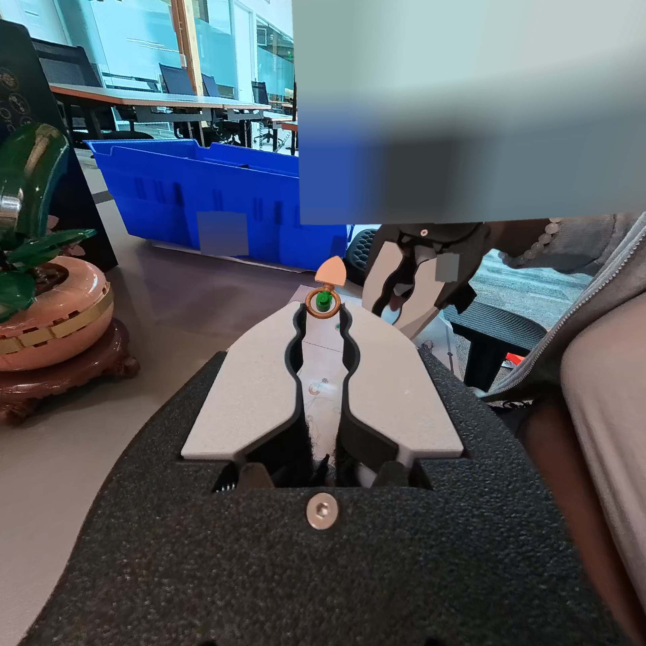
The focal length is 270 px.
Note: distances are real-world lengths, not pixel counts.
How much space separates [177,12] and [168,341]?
496.1 centimetres

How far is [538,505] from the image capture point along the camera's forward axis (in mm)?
53

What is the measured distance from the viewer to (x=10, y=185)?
15.2 cm

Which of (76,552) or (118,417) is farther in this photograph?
(118,417)

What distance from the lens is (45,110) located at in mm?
214

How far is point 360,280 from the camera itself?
1.120 feet

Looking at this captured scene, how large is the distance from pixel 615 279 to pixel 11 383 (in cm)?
39.3

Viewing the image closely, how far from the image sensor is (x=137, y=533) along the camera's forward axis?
5.1 cm

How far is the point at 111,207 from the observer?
455 mm

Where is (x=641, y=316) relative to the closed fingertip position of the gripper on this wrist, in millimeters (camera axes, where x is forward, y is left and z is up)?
(39, -214, -4)

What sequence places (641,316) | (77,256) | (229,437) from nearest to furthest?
(229,437)
(641,316)
(77,256)

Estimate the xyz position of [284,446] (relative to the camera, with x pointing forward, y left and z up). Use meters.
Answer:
(0.071, 0.010, -0.032)

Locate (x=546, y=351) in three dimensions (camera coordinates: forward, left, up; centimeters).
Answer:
(24.1, -19.9, -2.6)

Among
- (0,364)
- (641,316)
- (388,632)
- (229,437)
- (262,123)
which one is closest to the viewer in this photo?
(388,632)

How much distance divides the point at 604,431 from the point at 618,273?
109mm

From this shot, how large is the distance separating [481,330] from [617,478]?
26.4 cm

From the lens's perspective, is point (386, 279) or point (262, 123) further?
point (262, 123)

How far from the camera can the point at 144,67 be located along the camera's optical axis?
4.018 metres

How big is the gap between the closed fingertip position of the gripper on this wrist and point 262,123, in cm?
483.4

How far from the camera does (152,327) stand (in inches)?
9.54

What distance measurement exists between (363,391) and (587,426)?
8.09 inches

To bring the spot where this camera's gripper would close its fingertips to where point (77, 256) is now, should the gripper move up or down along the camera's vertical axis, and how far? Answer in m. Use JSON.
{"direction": "up", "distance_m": 0.056}

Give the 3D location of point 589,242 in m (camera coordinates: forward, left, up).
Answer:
(0.262, -0.258, 0.078)

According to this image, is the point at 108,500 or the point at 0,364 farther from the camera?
the point at 0,364

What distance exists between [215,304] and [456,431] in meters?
0.260

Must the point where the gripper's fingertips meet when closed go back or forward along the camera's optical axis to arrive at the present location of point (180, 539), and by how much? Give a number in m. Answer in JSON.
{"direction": "back", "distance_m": 0.098}

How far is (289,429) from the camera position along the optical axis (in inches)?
2.73
